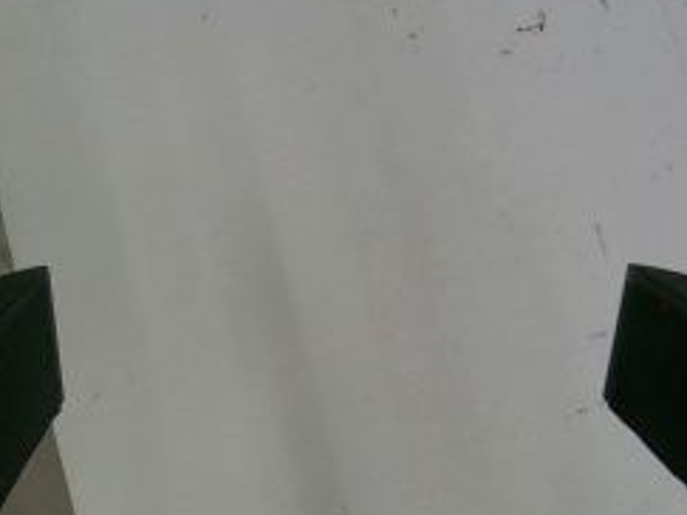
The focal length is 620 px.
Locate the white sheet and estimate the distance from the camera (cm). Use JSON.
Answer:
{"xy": [357, 270], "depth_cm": 25.6}

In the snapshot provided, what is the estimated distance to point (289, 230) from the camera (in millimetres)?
254

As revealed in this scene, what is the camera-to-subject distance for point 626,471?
26.1 cm

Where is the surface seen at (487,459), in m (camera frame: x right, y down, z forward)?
(0.057, 0.081, 0.254)

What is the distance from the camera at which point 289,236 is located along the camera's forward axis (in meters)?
0.254

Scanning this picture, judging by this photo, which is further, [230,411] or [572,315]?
[572,315]

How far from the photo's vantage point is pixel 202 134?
25.4 centimetres

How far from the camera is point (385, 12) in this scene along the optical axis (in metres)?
0.271

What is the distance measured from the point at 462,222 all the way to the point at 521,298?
0.040m

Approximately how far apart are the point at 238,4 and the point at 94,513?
21.9 centimetres

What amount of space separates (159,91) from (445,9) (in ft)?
0.425

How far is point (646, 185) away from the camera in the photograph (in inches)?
10.92

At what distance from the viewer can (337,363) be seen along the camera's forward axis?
25.0 centimetres

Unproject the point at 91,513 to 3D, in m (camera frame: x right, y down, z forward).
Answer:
(-0.098, 0.100, 0.230)

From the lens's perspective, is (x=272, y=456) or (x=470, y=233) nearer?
(x=272, y=456)

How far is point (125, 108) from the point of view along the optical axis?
25.1 cm

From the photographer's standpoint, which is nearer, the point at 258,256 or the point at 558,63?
the point at 258,256

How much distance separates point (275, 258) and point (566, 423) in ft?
0.445
